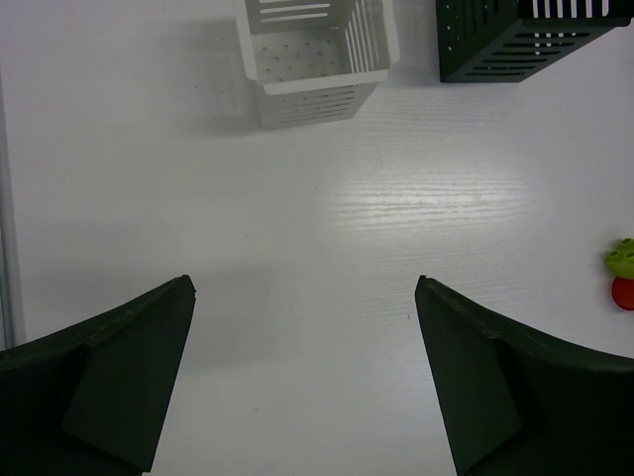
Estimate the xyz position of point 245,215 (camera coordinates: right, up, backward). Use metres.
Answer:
(-0.060, 0.018, -0.309)

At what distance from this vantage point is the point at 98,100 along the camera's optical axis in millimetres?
292

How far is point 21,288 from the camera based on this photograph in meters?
0.291

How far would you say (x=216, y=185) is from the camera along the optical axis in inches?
12.01

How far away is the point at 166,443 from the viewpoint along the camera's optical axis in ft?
1.011

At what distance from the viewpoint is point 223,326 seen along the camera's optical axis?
1.017ft

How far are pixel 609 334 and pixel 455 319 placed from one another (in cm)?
34.1

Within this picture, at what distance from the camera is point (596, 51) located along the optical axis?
1.119 ft

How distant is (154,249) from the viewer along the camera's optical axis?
0.301m

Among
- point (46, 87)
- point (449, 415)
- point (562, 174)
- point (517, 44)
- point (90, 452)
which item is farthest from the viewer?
point (562, 174)

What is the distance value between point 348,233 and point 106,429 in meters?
0.246

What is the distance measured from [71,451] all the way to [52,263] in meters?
0.266

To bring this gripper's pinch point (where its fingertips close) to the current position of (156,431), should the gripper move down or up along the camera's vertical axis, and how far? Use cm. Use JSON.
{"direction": "down", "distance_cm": 4.0}

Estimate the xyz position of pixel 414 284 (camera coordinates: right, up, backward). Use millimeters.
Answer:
(79, -39, -328)

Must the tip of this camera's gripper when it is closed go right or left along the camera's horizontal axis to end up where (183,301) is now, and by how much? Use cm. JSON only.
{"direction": "left", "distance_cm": 4.3}

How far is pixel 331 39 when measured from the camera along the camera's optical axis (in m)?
0.309

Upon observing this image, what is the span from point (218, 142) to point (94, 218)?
0.364ft

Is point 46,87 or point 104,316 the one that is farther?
point 46,87

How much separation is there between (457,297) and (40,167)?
0.313 m

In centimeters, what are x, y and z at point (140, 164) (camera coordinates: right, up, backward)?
(-13.9, 5.7, -29.8)

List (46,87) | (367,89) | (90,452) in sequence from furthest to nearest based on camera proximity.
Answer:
(46,87), (367,89), (90,452)

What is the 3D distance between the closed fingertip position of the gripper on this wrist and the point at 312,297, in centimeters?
17.1

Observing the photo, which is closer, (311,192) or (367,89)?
(367,89)

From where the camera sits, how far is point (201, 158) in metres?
0.303

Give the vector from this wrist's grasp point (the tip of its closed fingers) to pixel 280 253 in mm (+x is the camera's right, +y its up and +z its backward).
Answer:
(-25, 6, -164)

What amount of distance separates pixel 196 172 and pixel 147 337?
214mm

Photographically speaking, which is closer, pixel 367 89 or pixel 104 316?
pixel 104 316
